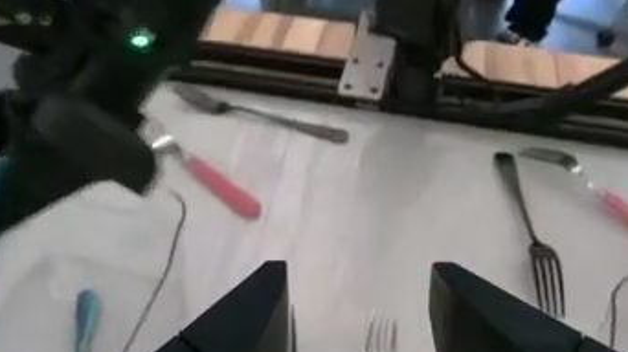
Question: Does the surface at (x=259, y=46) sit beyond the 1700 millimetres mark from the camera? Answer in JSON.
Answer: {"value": false}

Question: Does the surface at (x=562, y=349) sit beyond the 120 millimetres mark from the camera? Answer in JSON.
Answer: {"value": false}

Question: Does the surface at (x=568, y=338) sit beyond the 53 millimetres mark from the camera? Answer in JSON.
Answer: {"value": true}

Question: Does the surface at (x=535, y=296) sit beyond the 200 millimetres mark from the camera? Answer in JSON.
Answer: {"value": true}

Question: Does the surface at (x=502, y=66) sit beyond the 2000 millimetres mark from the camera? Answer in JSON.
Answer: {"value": false}

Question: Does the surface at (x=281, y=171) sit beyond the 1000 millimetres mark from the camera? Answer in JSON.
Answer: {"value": false}

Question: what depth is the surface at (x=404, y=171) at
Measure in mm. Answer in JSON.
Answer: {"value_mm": 661}

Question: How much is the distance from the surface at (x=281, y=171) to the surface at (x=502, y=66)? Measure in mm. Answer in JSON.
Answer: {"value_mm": 338}

